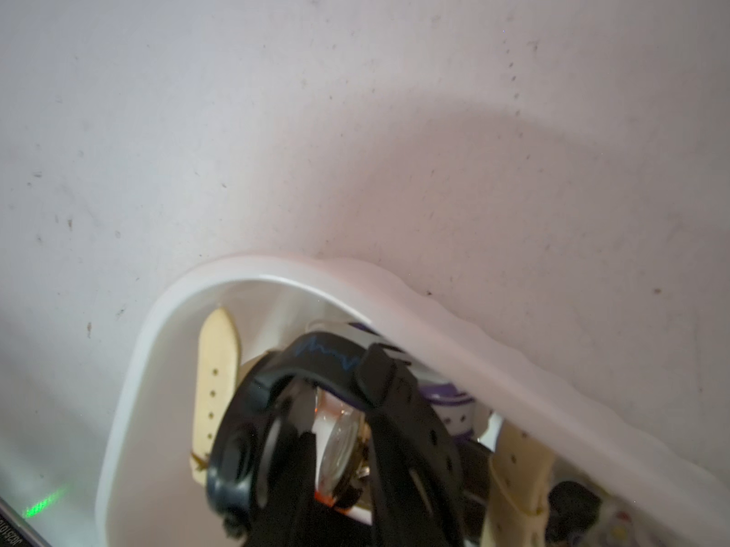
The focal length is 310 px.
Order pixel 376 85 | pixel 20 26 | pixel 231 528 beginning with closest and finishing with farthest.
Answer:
pixel 231 528 → pixel 376 85 → pixel 20 26

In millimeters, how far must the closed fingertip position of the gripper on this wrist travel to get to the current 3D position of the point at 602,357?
90

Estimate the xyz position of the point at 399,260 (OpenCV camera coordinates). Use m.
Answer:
(0.013, -0.005, 0.121)

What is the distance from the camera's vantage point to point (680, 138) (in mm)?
93

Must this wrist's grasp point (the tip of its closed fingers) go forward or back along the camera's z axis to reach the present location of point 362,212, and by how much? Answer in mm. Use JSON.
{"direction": "forward", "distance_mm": 27}

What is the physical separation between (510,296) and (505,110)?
59mm

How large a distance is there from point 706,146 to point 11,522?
529 millimetres

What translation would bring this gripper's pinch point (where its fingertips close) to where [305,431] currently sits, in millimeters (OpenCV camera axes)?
(-14, -5, -1)

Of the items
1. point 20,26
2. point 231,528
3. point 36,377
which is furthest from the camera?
point 36,377

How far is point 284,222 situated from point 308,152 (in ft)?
0.097

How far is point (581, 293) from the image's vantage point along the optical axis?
0.352 feet

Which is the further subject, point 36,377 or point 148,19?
point 36,377

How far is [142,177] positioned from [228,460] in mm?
142

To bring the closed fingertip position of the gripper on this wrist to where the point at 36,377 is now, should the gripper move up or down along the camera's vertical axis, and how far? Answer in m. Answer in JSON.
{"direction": "down", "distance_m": 0.021}

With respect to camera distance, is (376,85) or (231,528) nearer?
(231,528)

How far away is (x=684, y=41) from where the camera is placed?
8.9 cm

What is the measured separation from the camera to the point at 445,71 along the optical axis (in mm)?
106

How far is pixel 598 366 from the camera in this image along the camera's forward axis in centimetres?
11.0

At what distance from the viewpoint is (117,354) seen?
7.17 inches

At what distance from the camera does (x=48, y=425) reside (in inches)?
8.77

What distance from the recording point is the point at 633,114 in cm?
9.5

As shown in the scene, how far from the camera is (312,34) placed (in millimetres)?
115

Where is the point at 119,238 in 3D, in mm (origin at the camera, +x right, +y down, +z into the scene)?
(-136, -18, 163)

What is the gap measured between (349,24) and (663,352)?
149 millimetres

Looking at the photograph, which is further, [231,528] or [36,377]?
[36,377]

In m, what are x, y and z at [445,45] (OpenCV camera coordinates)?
(0.027, -0.071, 0.104)

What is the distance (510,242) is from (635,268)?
37 millimetres
